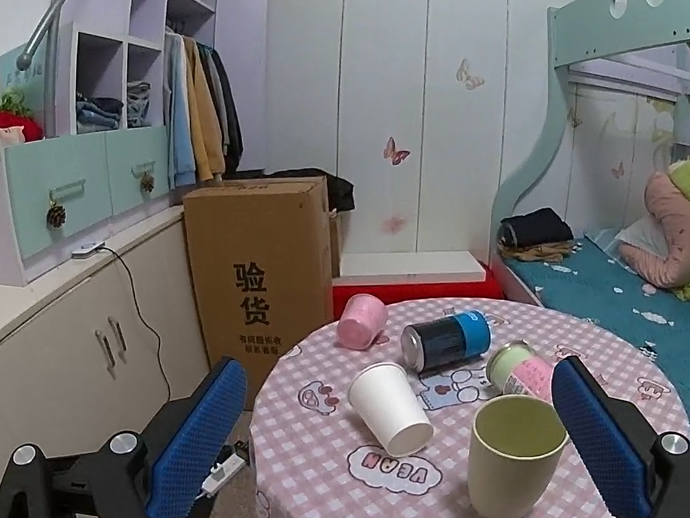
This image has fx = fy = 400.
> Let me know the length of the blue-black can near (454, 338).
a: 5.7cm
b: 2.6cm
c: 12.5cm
c
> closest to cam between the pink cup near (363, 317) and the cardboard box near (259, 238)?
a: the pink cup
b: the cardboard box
a
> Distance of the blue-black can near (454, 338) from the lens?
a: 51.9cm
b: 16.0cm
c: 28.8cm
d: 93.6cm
a
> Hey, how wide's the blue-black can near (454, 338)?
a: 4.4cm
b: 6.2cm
b
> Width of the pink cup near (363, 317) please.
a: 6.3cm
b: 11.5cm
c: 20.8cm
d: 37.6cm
a
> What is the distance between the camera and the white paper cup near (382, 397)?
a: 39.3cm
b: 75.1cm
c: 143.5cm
a
